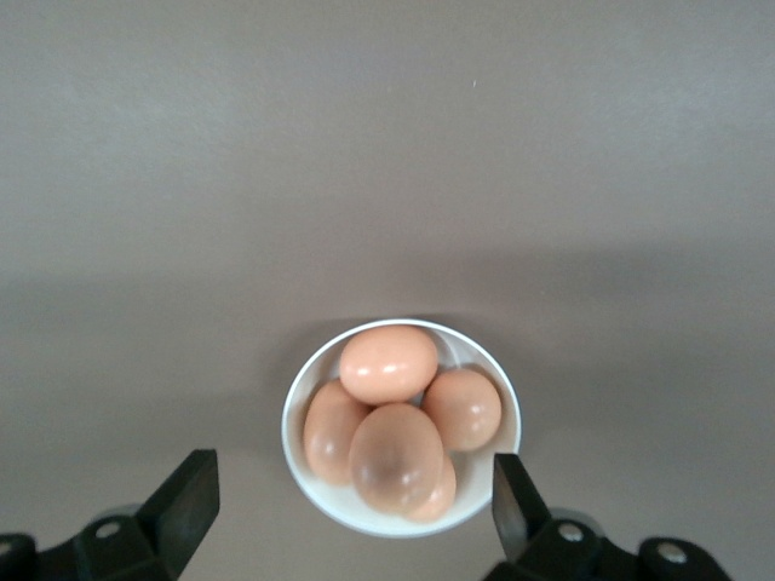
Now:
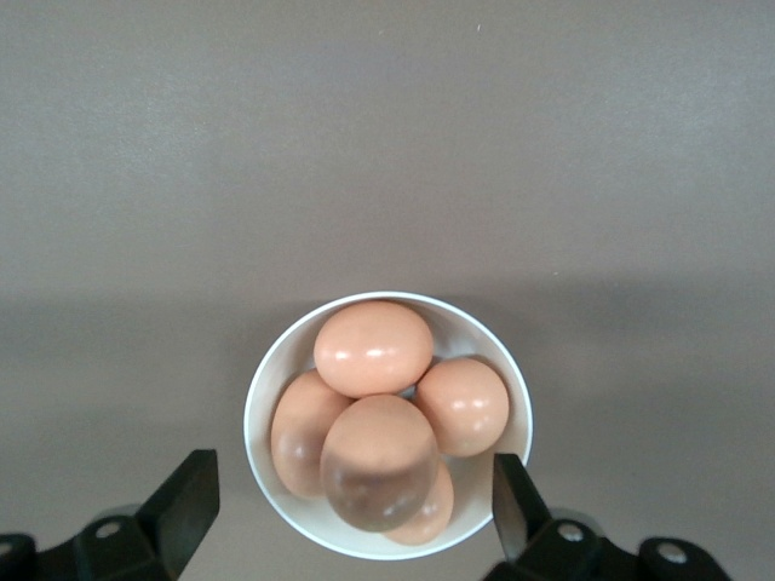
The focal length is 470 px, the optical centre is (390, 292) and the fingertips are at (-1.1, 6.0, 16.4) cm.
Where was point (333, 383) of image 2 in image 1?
[355, 393]
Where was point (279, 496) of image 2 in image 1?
[311, 484]
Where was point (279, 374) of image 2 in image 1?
[308, 383]
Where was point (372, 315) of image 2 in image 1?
[387, 337]
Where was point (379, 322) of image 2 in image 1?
[393, 344]
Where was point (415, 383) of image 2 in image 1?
[423, 390]
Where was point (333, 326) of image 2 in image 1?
[355, 346]
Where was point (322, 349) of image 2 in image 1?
[346, 366]
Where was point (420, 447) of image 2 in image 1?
[429, 447]
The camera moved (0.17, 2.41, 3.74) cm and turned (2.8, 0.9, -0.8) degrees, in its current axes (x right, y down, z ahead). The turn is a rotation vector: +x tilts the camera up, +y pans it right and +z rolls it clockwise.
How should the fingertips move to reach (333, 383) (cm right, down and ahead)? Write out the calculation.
Match in image 1: (355, 393)
Lens distortion: small
With the camera's turn undone = (355, 393) rotated by (-2.8, -0.9, 0.8) degrees = (346, 417)
Shift in y = 417 - 383 = 34 px
Pixels from centre = 417 - 292 = 125 px
Depth = (focal length * move down - pixels from centre * move ahead) / shift = (470 * 2.41 - 125 * 3.74) / 34 = (1132.7 - 467.5) / 34 = 665.2 / 34 = 19.6 cm
Right of the camera = (x - centre x) * depth / focal length = (333 - 390) * 19.6 / 470 = -2.4 cm
Down from the camera = (y - centre y) * depth / focal length = (383 - 292) * 19.6 / 470 = 3.8 cm
From the fingertips = (right, down, depth) - fingertips = (-2.4, 3.8, 19.6) - (-1.1, 6.0, 16.4) = (-1.3, -2.2, 3.2) cm
Between the fingers? no
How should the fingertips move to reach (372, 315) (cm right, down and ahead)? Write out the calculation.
Match in image 1: (387, 337)
Lens distortion: small
With the camera's turn undone = (387, 337) rotated by (-2.8, -0.9, 0.8) degrees = (379, 360)
Shift in y = 360 - 315 = 45 px
Pixels from centre = 360 - 292 = 68 px
Depth = (focal length * move down - pixels from centre * move ahead) / shift = (470 * 2.41 - 68 * 3.74) / 45 = (1132.7 - 254.32) / 45 = 878.38 / 45 = 19.5 cm
Right of the camera = (x - centre x) * depth / focal length = (372 - 390) * 19.5 / 470 = -0.7 cm
Down from the camera = (y - centre y) * depth / focal length = (315 - 292) * 19.5 / 470 = 1.0 cm
From the fingertips = (right, down, depth) - fingertips = (-0.7, 1.0, 19.5) - (-1.1, 6.0, 16.4) = (0.4, -5.0, 3.1) cm
Between the fingers? no
